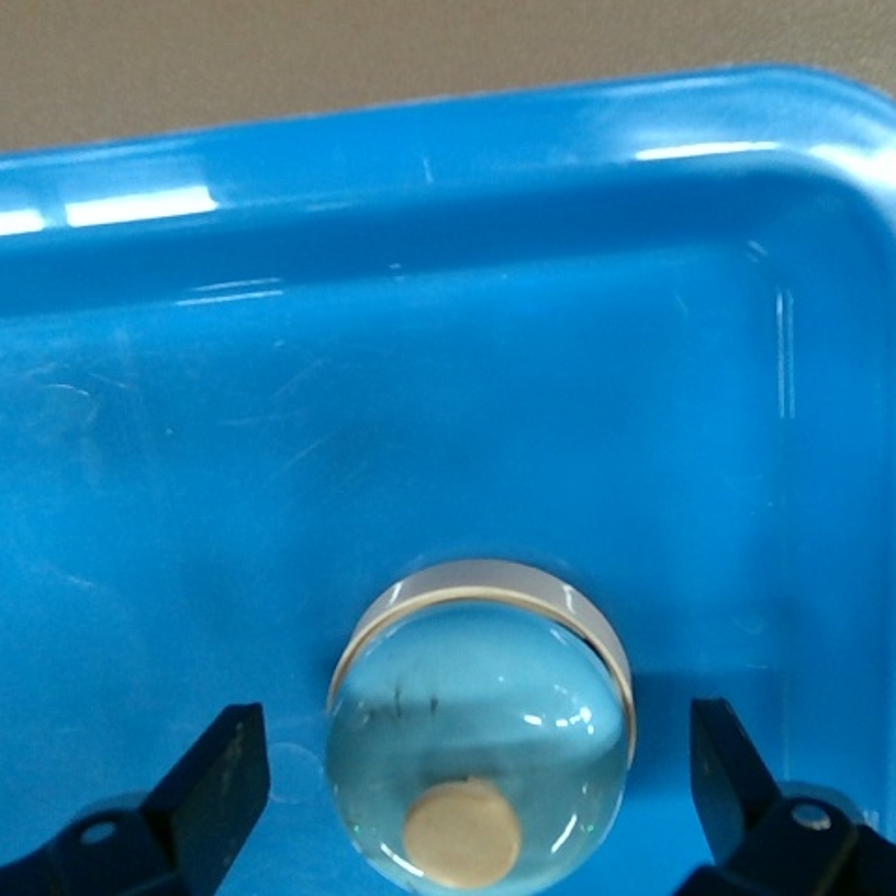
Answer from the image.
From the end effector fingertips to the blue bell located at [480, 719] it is 4 cm.
